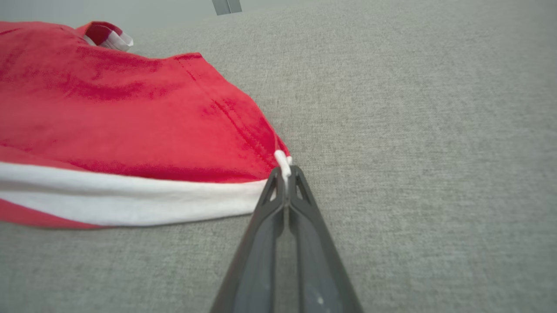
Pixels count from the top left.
How far from the camera would you say the fabric at (131, 113) is in m? Roughly is fine.

0.15 meters

How far back from the lens is pixel (384, 32) in m? Roughly is fine.

0.18 meters

If I'm looking through this camera, how far away is pixel (251, 234) in m? Roughly is fine.

0.07 meters

Identify the one closer to the camera: pixel (112, 292) or pixel (437, 21).

pixel (112, 292)

camera to pixel (263, 249) distance pls
(Unit: m) Roughly is fine.

0.06 meters

